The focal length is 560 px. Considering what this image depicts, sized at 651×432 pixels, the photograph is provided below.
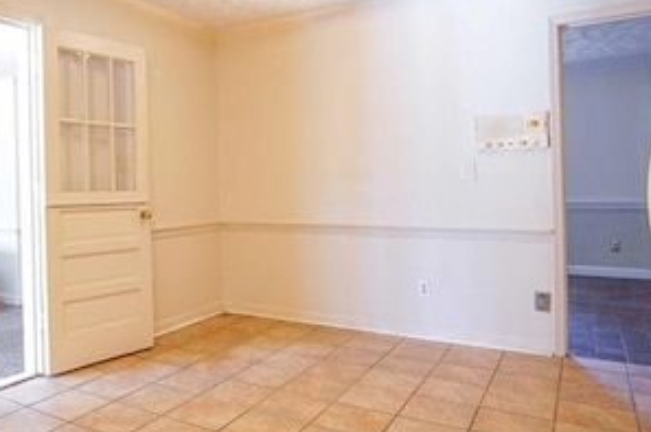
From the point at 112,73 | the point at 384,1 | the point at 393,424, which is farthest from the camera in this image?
the point at 384,1

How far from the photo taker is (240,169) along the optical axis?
4667 mm

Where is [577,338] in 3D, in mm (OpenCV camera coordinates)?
(1623, 821, 4486)

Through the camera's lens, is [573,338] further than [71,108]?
Yes

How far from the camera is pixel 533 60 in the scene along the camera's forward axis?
12.8 ft

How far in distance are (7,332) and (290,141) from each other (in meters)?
2.69

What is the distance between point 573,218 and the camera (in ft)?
24.3

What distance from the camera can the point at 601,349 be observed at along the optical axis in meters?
4.21

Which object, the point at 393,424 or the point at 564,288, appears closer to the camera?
the point at 393,424

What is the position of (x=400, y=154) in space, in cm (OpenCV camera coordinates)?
(46, -45, 421)

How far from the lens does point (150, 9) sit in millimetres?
3842

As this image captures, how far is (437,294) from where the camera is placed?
4189mm

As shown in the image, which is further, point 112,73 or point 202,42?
point 202,42

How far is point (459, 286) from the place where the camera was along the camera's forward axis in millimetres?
4137

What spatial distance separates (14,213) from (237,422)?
3.47 m

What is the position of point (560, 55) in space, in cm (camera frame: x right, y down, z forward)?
(136, -101, 388)

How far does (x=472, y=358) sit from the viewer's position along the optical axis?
3.83m

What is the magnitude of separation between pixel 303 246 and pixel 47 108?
2285 millimetres

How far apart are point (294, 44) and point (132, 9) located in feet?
4.33

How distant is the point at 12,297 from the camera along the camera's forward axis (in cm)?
485

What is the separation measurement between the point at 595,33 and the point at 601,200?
233cm

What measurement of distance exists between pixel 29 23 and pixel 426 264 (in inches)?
120

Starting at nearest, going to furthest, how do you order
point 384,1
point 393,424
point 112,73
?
point 393,424, point 112,73, point 384,1
